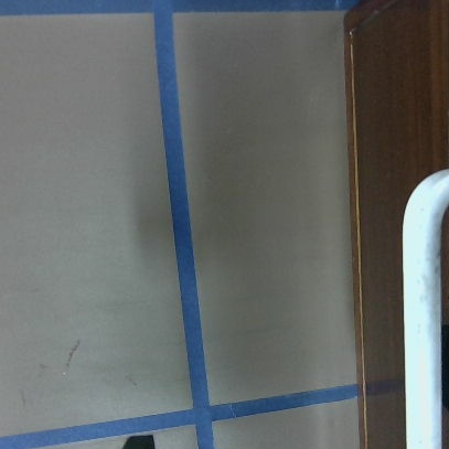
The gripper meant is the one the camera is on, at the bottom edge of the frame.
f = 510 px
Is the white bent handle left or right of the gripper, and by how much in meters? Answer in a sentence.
The left/right displacement of the white bent handle relative to the tool tip is 0.037 m to the right.
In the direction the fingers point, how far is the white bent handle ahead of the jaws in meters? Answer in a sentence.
Counting only the direction the gripper points, the white bent handle is ahead of the jaw tips by 0.006 m.
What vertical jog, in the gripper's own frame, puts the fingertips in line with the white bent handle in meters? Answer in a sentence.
Measured in the wrist cam image, the white bent handle's vertical distance from the end effector's aim line is 0.075 m up.
